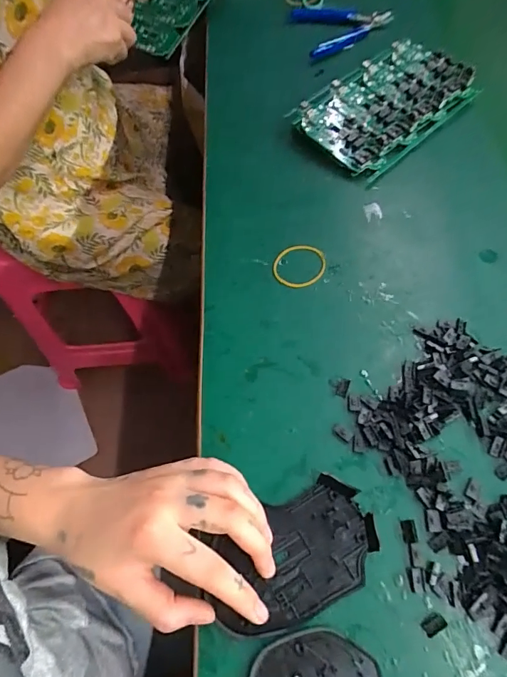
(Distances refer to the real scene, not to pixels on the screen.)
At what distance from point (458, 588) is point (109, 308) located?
2.594ft

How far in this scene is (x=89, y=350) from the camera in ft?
3.358

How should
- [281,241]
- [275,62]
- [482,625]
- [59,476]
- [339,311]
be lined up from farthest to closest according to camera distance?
1. [275,62]
2. [281,241]
3. [339,311]
4. [59,476]
5. [482,625]

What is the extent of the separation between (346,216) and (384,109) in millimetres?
137

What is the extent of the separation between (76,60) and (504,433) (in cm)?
56.3

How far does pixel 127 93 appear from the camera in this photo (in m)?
0.845

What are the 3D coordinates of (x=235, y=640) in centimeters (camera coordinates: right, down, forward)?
(-1.1, 18.6, 26.7)

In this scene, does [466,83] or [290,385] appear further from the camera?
[466,83]

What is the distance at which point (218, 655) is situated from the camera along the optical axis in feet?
0.869

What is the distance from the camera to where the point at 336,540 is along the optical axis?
28.7 cm

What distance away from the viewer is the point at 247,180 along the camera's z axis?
0.488 meters

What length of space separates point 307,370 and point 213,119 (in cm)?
42.1

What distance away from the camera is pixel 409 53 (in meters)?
0.485

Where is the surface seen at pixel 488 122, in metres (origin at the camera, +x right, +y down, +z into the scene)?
(0.253, -0.231, 0.465)

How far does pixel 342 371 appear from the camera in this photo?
34.3cm

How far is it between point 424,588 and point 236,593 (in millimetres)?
118

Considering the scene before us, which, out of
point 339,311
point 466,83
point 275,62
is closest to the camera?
point 339,311

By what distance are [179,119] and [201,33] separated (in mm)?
144

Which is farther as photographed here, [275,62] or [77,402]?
[77,402]

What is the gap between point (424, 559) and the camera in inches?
10.94

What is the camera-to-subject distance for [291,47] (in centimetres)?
54.2

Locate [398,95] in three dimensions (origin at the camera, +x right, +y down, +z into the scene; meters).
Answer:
(0.154, -0.258, 0.460)
